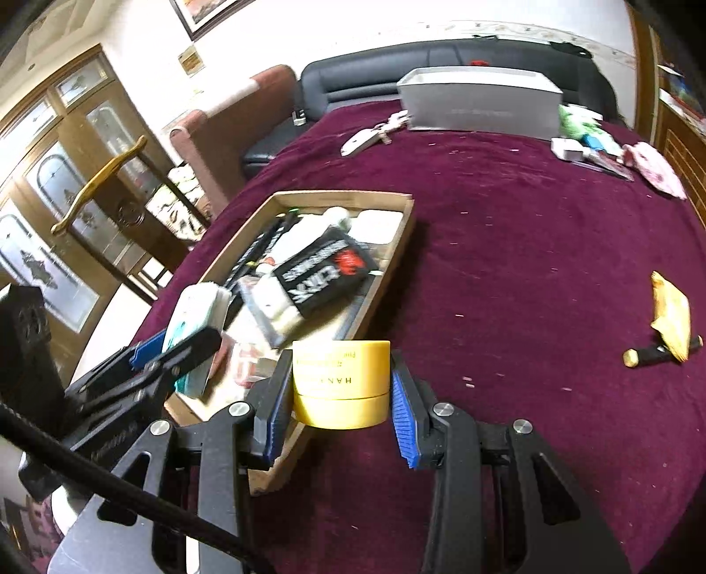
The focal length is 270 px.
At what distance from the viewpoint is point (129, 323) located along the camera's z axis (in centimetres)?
154.1

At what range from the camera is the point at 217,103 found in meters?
1.068

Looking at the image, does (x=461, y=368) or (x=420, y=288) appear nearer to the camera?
(x=461, y=368)

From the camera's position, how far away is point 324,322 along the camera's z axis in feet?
0.825

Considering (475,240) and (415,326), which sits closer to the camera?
(415,326)

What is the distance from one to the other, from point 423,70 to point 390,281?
1.760 feet

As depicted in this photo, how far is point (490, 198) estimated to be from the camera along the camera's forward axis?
0.935 ft

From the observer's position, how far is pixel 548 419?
143 millimetres

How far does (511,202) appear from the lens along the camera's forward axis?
27.2 centimetres

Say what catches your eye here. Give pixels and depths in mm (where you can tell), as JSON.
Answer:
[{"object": "grey box", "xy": [481, 104], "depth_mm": 331}, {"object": "yellow snack packet", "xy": [670, 313]}, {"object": "black packet", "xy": [326, 272], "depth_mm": 239}, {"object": "black marker", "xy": [652, 352]}, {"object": "yellow round tin", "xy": [341, 382], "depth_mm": 91}]

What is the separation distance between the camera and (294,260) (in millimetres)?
239

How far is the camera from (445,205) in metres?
0.302

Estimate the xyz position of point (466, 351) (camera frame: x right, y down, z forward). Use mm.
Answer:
(101, 47, 200)

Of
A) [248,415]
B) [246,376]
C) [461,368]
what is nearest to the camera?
[248,415]

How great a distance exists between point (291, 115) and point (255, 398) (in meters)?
1.855

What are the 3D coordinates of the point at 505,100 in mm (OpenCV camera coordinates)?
(270, -313, 302)

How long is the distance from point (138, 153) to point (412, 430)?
102.1 cm

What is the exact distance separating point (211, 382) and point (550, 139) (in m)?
0.617
